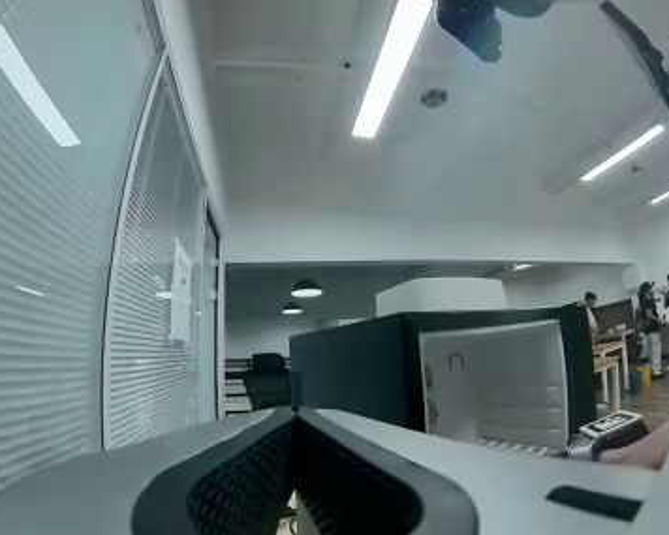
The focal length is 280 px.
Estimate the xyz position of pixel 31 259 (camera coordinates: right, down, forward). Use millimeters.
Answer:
(-533, -16, 336)

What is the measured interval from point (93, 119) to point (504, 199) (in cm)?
465.9

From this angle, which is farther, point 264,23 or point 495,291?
point 264,23

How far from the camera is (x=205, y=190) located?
182.2cm

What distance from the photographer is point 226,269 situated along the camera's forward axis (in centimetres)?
293.6

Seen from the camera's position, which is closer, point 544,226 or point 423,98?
point 423,98

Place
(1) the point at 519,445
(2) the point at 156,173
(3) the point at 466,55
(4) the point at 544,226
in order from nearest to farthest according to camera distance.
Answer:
(1) the point at 519,445 → (2) the point at 156,173 → (3) the point at 466,55 → (4) the point at 544,226

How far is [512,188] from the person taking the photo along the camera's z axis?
394.6 centimetres

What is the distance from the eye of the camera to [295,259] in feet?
9.589

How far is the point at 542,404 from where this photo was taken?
45.9cm

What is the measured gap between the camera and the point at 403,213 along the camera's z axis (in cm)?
343.4

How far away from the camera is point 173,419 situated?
1019mm

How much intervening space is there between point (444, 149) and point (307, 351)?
3544 mm

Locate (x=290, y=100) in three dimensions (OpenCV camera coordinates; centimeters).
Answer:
(-38.3, -160.0, 245.9)

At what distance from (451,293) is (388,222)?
3010mm

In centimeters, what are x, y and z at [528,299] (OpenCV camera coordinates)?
(338.9, 53.5, 455.5)

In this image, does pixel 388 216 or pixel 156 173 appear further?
pixel 388 216

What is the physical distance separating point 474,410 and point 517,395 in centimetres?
11.3

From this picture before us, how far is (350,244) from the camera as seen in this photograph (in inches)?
122.77

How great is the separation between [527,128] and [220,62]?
3470 mm

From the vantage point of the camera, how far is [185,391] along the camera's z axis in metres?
1.230

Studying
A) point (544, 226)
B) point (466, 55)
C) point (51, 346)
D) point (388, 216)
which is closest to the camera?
point (51, 346)

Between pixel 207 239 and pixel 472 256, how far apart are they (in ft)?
10.000
